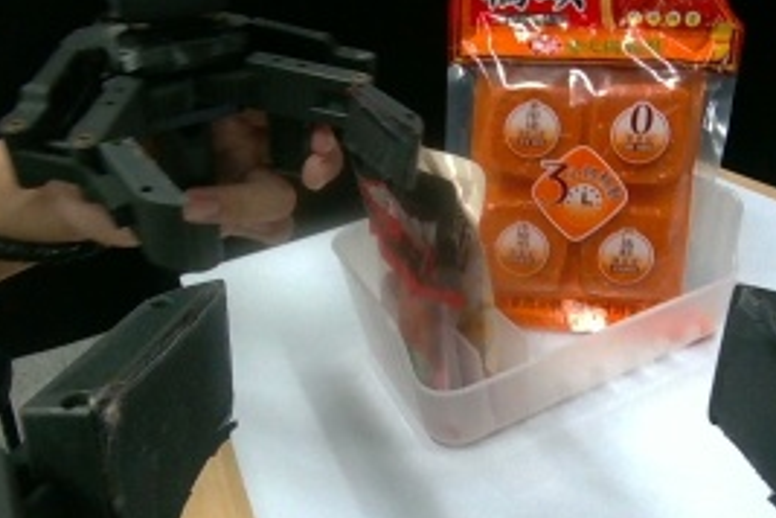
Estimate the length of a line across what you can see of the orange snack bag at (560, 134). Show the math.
True size ≈ 17.3 cm
Opposite edges: (452, 131), (719, 139)
Size in pixels = √((719 - 452)² + (139 - 131)²) = 267 px
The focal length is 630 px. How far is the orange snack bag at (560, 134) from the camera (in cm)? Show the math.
Distance from the camera = focal length × true size / size in pixels = 630 × 17.3 / 267 = 40.8 cm
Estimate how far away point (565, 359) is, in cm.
35.7
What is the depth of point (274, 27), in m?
0.25
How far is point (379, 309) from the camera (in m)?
0.37
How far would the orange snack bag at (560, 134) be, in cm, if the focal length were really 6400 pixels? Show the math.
Distance from the camera = focal length × true size / size in pixels = 6400 × 17.3 / 267 = 414.7 cm
